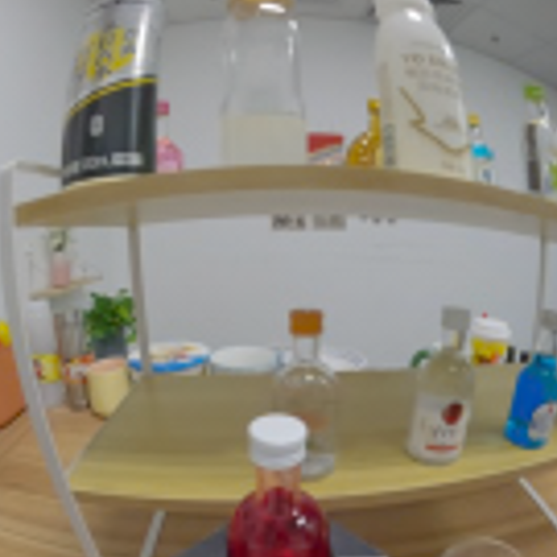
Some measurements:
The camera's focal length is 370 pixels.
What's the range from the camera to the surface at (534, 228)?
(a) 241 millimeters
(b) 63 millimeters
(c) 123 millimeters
(a)
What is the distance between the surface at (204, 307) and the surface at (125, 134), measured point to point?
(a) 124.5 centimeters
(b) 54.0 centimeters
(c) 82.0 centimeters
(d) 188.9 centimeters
(d)
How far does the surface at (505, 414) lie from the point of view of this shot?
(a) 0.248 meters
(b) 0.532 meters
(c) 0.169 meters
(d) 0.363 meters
(a)
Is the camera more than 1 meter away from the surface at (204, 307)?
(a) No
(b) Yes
(b)
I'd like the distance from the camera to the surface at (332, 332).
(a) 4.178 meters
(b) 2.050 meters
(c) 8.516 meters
(b)
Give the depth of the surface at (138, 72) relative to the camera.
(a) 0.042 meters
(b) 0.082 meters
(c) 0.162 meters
(c)
